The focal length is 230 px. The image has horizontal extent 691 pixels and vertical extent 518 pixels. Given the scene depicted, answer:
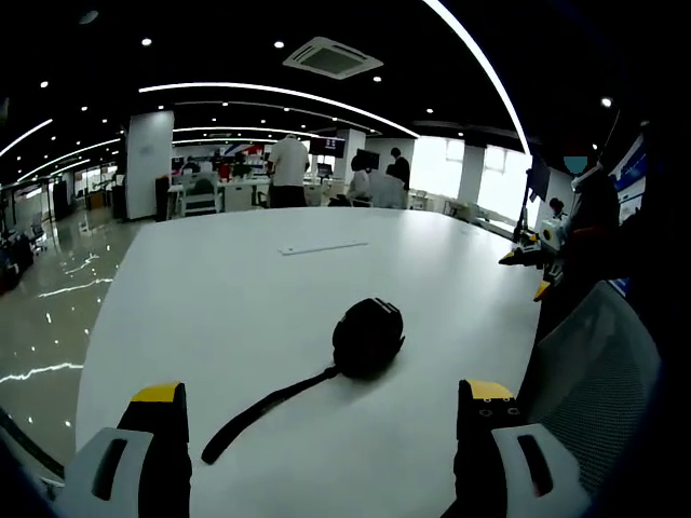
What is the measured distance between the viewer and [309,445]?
17.5 centimetres

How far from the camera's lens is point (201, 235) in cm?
67.6

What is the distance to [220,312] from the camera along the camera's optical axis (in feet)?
1.121

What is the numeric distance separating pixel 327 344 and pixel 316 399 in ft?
0.309

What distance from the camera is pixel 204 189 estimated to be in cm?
258.0

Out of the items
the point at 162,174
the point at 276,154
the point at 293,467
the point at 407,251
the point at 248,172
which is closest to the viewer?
the point at 293,467

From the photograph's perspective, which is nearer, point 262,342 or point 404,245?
point 262,342

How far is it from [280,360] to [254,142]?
23.328ft

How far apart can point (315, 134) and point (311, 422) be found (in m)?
7.718

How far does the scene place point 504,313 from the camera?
0.437 m

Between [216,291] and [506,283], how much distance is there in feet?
2.763

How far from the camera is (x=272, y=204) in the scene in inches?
115.65

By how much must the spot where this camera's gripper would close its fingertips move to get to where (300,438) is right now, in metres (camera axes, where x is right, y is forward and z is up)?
(-0.035, 0.065, -0.101)

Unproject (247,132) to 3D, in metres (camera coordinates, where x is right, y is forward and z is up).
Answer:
(-2.548, 5.558, 4.235)

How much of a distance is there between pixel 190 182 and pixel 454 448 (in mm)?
3418

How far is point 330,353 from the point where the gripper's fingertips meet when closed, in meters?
0.188

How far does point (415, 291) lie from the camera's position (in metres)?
0.491

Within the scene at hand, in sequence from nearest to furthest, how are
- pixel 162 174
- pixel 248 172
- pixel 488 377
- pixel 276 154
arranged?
pixel 488 377 < pixel 276 154 < pixel 248 172 < pixel 162 174

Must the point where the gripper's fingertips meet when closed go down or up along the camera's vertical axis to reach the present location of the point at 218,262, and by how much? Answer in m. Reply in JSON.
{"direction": "up", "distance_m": 0.086}

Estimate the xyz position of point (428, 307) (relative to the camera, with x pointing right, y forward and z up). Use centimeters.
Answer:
(19.2, 43.6, -6.6)

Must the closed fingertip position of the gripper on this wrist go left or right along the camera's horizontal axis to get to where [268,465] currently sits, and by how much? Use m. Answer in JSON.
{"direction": "left", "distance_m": 0.062}

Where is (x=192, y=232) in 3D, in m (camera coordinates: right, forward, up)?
(-0.496, 0.695, 0.148)

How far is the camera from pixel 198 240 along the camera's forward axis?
2.084 feet

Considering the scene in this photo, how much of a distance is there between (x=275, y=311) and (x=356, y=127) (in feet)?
23.789

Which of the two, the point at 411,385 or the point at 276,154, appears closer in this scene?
the point at 411,385

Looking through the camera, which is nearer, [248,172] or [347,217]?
[347,217]

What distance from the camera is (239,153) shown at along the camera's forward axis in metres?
5.454
